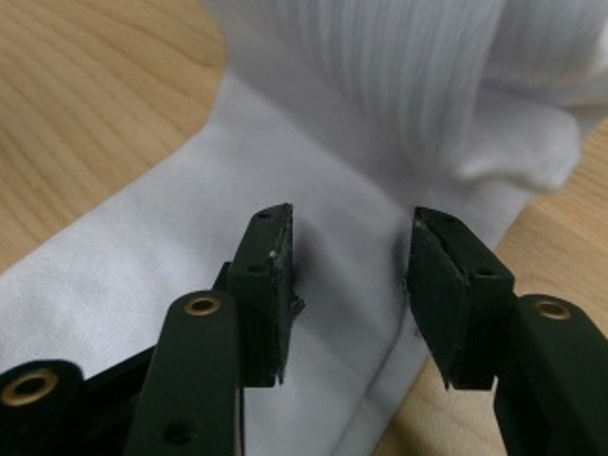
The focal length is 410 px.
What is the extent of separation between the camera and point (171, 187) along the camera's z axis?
0.13 metres

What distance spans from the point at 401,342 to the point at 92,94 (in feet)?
0.45

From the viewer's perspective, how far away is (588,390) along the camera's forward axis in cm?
4.8

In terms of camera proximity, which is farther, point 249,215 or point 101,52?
point 101,52

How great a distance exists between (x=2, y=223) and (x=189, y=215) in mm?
55

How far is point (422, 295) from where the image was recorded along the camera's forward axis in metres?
0.09

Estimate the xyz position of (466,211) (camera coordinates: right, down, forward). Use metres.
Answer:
(0.042, -0.004, 0.105)

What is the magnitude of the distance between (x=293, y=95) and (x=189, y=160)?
39mm

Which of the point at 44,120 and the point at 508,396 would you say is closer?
the point at 508,396

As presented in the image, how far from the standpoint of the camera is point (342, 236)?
0.10 metres

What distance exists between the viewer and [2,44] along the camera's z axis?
16.7 cm

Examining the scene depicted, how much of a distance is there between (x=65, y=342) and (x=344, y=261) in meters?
0.07

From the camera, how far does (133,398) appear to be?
64 millimetres

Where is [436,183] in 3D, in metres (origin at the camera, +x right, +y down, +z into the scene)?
(0.035, -0.012, 0.108)

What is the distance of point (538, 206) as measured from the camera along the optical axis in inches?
4.75

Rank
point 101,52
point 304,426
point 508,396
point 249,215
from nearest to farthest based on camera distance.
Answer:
1. point 508,396
2. point 304,426
3. point 249,215
4. point 101,52

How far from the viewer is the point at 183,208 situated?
0.12 meters

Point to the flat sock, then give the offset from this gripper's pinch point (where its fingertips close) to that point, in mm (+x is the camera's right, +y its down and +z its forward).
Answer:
(202, 257), offset (-41, 2, 4)
